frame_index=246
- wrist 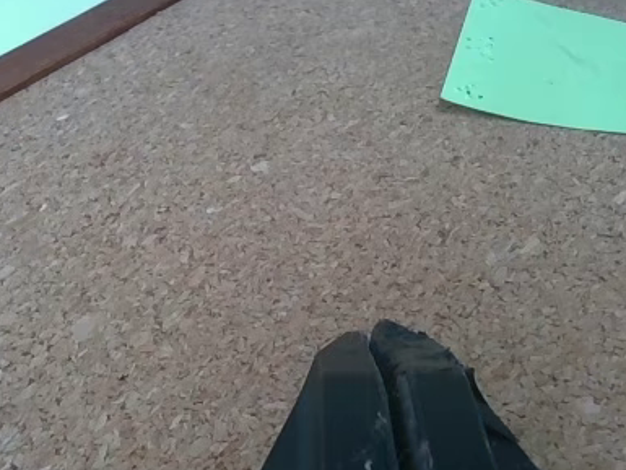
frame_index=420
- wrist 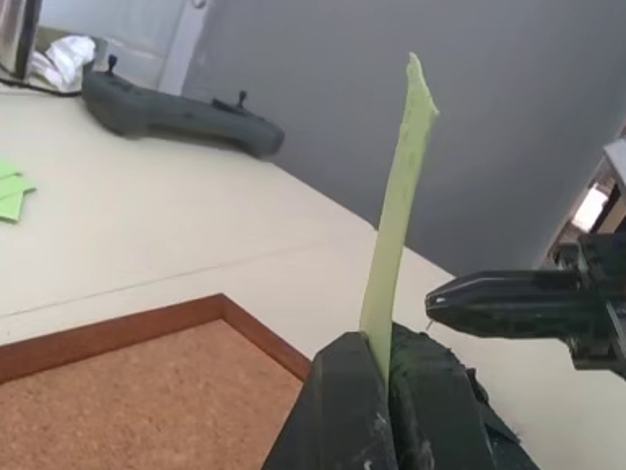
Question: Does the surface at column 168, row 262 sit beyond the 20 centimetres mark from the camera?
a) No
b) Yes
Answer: b

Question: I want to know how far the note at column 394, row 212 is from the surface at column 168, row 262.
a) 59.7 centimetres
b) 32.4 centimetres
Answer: b

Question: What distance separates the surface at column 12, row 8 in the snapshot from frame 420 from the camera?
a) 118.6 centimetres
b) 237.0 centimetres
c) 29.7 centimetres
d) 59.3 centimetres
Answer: d

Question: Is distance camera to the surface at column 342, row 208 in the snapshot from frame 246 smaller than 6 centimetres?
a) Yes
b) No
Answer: b

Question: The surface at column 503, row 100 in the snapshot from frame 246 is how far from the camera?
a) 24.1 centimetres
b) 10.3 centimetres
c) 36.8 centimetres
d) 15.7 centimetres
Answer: d

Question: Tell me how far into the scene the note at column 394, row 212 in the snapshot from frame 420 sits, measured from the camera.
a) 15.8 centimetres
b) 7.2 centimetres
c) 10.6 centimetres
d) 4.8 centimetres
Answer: c

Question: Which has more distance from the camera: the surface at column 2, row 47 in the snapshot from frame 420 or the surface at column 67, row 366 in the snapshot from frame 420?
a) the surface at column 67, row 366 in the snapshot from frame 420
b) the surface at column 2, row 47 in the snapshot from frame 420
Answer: b

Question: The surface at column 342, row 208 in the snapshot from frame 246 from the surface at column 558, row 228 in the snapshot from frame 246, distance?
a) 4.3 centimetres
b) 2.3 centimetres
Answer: a

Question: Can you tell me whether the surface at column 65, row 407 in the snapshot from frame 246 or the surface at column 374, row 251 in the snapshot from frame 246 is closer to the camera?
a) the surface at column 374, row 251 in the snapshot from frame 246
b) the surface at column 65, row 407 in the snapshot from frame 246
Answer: b

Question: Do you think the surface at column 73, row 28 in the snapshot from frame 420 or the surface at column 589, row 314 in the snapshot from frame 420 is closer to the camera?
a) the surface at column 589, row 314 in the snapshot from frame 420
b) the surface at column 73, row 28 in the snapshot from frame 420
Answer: a

